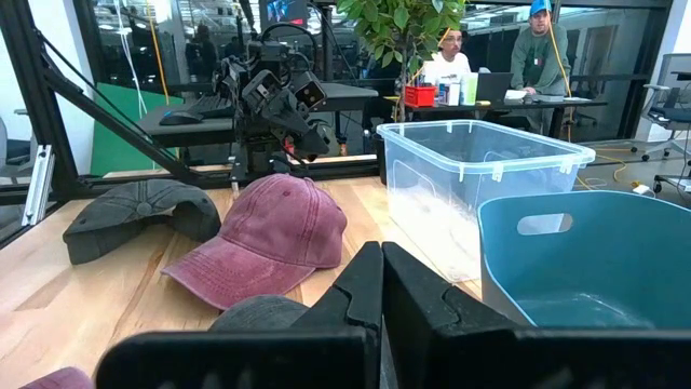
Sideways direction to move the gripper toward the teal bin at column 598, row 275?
right
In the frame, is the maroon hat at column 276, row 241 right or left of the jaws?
left
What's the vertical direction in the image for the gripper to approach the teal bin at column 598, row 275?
down
